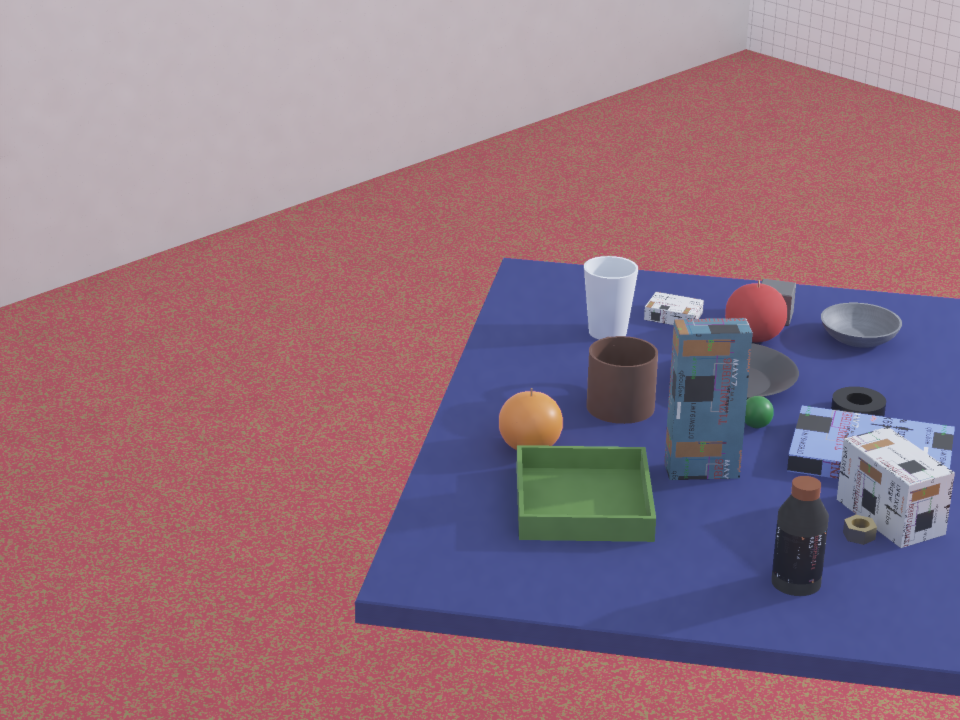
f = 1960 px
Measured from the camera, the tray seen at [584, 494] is 2.26 meters away.
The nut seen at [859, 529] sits 2.18 meters from the camera.
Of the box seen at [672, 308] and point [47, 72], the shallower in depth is the box seen at [672, 308].
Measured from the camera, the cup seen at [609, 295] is 2.59 meters away.
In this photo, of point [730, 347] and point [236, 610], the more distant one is point [236, 610].
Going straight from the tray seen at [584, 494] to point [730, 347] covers 0.24 meters.
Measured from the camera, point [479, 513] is 2.23 meters away.
